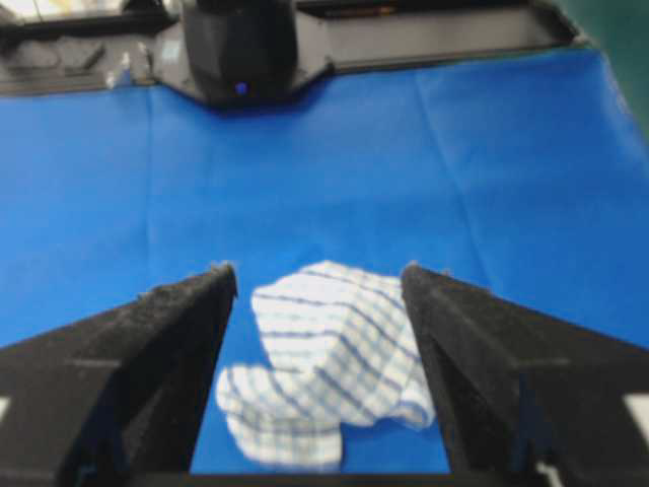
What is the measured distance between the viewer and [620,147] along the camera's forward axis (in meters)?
0.673

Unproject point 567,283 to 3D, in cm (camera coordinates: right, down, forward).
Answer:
(20.5, 2.4, 54.8)

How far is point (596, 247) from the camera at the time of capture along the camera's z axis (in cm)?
57.6

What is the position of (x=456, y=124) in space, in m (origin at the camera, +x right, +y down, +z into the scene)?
(0.146, -0.139, 0.704)

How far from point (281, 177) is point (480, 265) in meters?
0.212

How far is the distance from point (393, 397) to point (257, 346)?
0.120 metres

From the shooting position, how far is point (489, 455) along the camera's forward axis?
0.400ft

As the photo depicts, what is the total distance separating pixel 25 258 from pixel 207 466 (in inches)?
10.44

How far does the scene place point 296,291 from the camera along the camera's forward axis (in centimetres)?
47.7

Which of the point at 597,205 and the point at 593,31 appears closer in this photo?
the point at 597,205

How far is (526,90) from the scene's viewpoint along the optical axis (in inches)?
29.36

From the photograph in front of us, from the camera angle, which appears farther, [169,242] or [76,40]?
[76,40]

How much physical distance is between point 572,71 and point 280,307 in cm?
51.3

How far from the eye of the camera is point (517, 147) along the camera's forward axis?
2.215 feet

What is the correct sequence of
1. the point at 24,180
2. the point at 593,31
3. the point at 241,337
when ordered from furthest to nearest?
1. the point at 593,31
2. the point at 24,180
3. the point at 241,337

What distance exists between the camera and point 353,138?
68.8 centimetres

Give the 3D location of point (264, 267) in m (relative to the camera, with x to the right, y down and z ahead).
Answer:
(-0.048, 0.011, 0.563)

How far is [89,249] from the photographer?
1.908ft

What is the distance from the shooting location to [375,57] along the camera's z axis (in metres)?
0.807

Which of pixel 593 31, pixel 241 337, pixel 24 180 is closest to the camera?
pixel 241 337

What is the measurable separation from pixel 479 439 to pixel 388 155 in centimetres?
56.3

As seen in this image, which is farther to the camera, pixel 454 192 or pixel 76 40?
pixel 76 40

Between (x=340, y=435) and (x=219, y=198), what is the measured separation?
0.907ft
